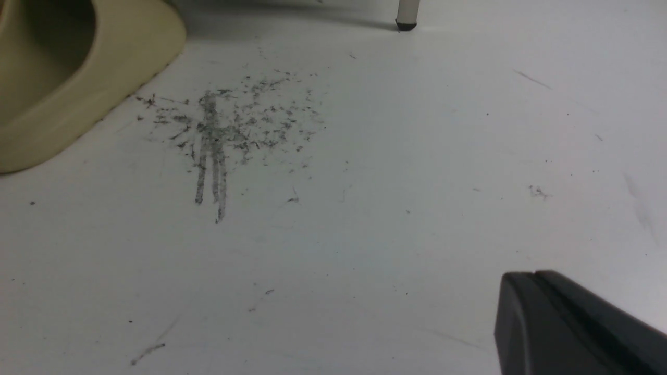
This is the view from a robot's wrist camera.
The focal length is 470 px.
the scuffed white tabletop at x=365, y=208 distance from lens = 30.8 cm
the scuffed white tabletop at x=365, y=208 to pixel x=581, y=216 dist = 14.0 cm
pixel x=96, y=308 distance to camera = 25.0 cm
